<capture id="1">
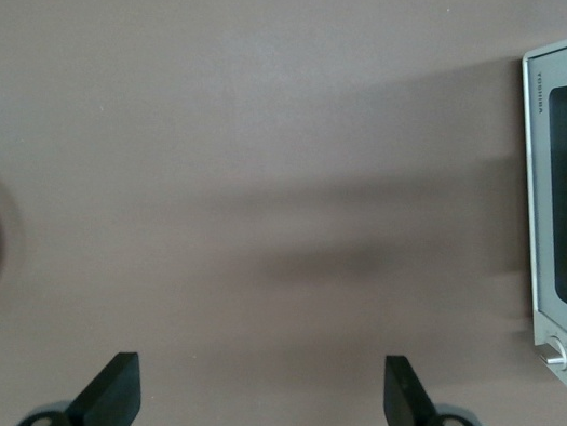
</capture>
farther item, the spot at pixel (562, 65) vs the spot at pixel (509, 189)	spot at pixel (509, 189)
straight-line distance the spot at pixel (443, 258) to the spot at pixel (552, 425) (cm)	29.4
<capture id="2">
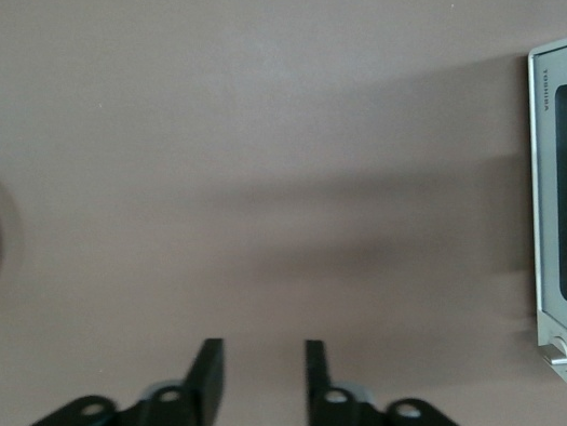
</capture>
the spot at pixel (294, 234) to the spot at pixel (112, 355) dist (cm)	29.9
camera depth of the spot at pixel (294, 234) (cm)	51.4
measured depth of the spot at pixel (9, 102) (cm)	49.7
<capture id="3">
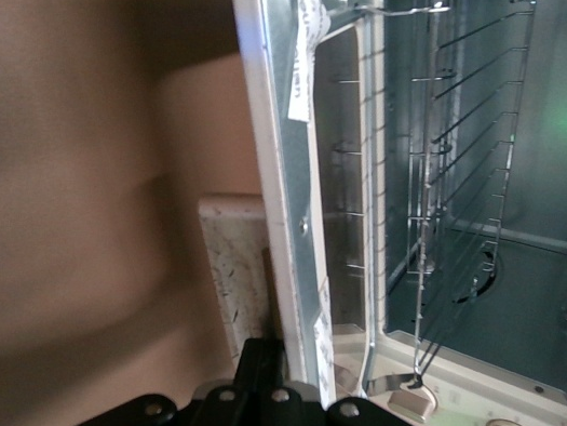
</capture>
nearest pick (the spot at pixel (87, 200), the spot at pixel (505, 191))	spot at pixel (87, 200)
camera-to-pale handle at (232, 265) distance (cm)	14.6
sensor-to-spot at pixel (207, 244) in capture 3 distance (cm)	14.5
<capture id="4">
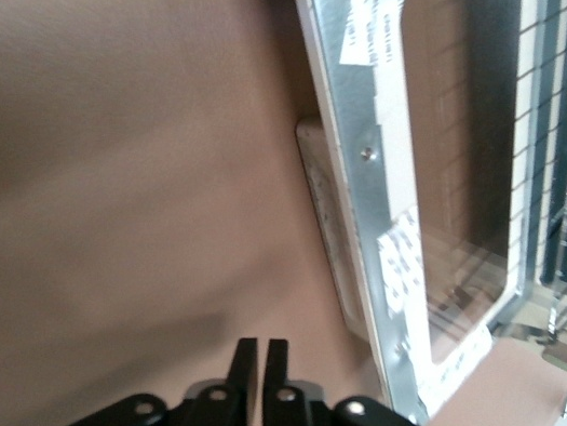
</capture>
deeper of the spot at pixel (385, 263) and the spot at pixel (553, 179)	spot at pixel (553, 179)
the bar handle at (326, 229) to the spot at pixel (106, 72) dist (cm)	11.6
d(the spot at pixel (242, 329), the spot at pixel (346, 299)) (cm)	6.3
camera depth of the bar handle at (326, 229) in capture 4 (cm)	20.1
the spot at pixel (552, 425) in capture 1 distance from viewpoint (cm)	55.8
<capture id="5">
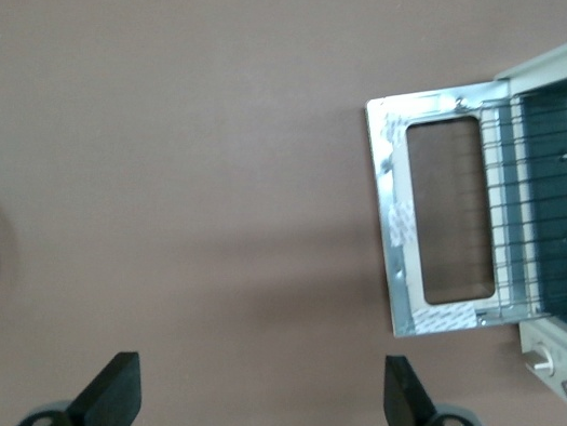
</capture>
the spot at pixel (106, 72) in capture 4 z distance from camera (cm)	12.7
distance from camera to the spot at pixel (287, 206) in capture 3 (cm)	11.5
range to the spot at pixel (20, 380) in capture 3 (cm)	15.4
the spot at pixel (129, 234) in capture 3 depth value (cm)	18.0
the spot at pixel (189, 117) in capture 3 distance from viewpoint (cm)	19.4
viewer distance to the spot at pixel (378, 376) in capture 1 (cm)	55.4
